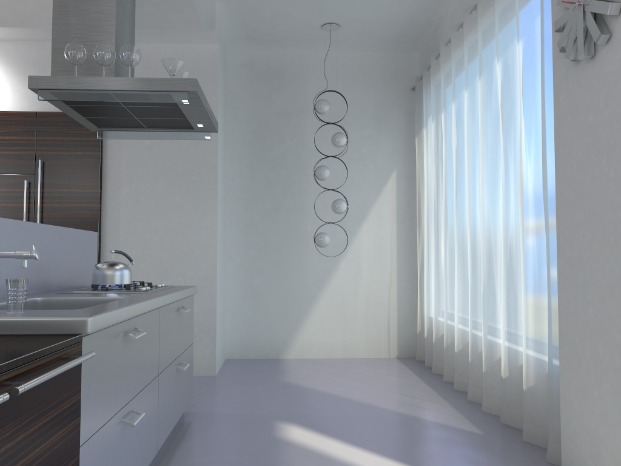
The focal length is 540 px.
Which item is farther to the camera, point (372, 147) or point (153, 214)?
point (372, 147)

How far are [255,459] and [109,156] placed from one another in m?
3.37

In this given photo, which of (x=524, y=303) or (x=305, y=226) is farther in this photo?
(x=305, y=226)

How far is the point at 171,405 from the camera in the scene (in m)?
3.17

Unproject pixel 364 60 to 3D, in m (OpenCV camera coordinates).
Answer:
(0.63, -1.99, 6.22)

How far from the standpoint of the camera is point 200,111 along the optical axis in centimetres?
338

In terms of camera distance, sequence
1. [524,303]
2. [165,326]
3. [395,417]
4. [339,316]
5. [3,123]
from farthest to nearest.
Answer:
[339,316] → [3,123] → [395,417] → [524,303] → [165,326]

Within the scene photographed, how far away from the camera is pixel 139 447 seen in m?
2.46

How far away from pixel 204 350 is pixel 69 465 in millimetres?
3492

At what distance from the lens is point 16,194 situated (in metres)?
5.04

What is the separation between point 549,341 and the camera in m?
2.92

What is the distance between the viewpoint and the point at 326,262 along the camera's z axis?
6.07 meters

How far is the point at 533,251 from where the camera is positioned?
126 inches

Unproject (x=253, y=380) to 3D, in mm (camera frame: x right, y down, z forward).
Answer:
(-519, 1347, 4926)

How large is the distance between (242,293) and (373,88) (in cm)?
278

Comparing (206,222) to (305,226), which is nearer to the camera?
(206,222)

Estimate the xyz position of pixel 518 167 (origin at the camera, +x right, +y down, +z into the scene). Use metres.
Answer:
(1.34, -0.43, 3.47)

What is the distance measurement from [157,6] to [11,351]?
379 centimetres

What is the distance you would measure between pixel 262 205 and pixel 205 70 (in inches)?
62.8

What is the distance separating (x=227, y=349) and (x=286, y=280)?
3.31 feet

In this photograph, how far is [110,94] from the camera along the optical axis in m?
2.96

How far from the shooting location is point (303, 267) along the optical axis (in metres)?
6.06

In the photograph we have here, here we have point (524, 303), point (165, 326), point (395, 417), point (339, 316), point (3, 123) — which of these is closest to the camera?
point (165, 326)
